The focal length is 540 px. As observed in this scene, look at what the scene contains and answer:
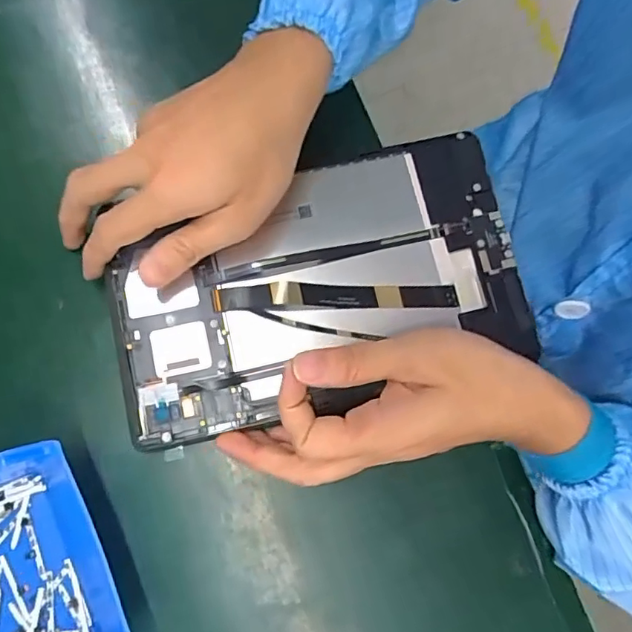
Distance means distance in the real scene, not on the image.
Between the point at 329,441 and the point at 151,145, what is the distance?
0.18m

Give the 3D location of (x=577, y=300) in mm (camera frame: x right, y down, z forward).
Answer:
(156, -9, 331)

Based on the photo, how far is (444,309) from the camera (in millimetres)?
329

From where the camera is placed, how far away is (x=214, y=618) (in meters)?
0.31

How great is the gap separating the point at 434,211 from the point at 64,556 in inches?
11.98

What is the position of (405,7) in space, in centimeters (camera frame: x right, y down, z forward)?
(5.5, -18.9, 34.1)

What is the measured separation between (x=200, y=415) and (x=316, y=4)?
0.763ft

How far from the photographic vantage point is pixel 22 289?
0.35m

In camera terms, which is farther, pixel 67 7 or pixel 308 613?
pixel 67 7

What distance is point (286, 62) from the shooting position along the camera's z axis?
290 millimetres

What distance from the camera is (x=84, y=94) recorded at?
37.2 cm

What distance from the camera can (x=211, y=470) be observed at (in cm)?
32.6

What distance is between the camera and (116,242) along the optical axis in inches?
11.68

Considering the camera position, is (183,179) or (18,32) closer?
(183,179)

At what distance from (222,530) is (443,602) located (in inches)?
5.45

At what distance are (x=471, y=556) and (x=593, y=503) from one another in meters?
0.08

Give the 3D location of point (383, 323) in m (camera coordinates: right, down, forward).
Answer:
(0.040, 0.005, 0.326)

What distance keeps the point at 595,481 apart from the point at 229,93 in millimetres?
274

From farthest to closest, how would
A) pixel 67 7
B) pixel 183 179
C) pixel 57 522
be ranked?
pixel 67 7, pixel 57 522, pixel 183 179

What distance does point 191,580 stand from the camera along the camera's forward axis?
12.22 inches

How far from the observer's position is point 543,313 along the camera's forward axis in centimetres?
35.8

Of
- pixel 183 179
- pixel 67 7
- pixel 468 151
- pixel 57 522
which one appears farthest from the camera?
pixel 67 7
